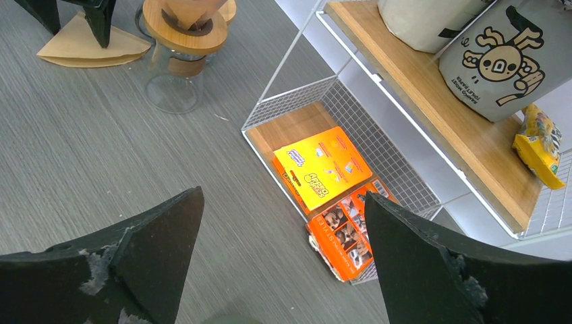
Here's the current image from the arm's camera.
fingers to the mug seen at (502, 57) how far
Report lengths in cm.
28
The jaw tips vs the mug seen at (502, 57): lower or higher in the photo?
lower
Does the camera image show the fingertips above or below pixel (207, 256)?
above
